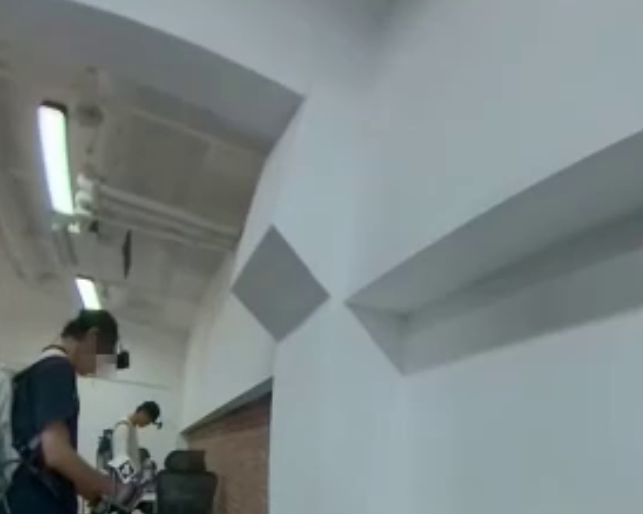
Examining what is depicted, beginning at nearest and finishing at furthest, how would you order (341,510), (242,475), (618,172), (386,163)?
(618,172) → (341,510) → (386,163) → (242,475)

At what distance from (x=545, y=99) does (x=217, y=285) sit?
401.8 cm

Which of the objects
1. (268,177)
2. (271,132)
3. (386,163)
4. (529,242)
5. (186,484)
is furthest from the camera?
(186,484)

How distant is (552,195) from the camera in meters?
0.441

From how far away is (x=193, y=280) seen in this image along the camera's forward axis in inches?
204.26

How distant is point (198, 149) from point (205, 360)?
181.1 centimetres

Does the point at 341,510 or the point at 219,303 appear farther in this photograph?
the point at 219,303

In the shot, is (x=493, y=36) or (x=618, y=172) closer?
(x=618, y=172)

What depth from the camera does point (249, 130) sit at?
4.721 ft

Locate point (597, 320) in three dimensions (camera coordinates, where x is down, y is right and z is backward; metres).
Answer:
(0.075, 0.400, -0.415)

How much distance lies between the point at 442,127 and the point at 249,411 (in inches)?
80.55

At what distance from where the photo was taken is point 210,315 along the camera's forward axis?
3921 mm

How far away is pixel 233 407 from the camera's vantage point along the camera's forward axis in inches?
91.79

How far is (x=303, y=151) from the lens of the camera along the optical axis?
1033 mm

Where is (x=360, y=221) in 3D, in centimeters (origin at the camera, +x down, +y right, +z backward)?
(-8.8, 9.2, -92.6)

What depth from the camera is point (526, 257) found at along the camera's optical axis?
0.581 m

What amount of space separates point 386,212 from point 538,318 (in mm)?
413

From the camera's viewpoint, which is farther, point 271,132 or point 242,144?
point 242,144

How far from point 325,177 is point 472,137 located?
1.553ft

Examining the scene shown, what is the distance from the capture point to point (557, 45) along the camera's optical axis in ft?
1.674

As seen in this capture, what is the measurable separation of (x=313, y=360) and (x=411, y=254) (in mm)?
380

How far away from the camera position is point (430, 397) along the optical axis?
2.317 feet

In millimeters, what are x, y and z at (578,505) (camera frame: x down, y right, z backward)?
(346, 339, -322)
